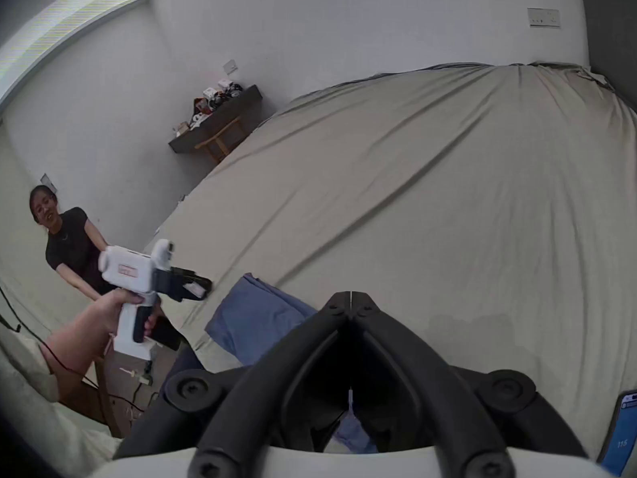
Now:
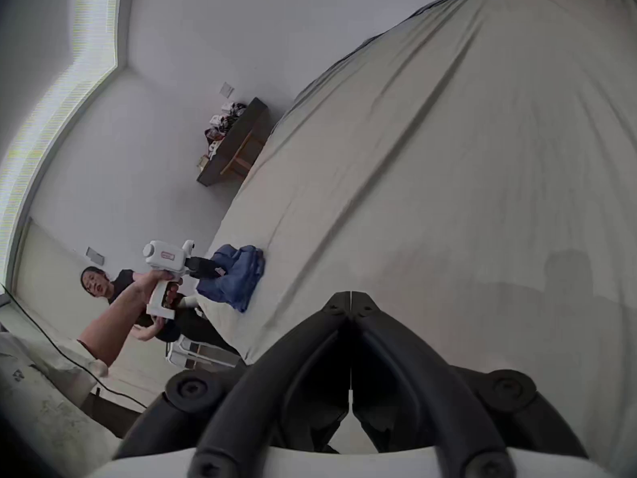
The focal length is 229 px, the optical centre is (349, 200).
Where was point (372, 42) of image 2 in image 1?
[384, 77]
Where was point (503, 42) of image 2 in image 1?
[505, 133]
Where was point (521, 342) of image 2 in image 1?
hidden
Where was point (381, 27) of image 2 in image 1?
[398, 67]
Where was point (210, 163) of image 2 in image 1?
[189, 133]
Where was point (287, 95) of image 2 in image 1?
[285, 94]
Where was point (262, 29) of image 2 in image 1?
[289, 24]
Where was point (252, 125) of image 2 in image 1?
[242, 111]
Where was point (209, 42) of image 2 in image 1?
[234, 15]
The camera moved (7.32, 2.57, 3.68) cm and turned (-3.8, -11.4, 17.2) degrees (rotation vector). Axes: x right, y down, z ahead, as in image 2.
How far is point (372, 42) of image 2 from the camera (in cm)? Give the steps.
In image 1: (384, 77)
Lens distortion: too large to triangulate
Depth ≈ 107.4 cm
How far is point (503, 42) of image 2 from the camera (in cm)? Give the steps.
In image 1: (505, 133)
Lens distortion: too large to triangulate
Depth ≈ 35.2 cm
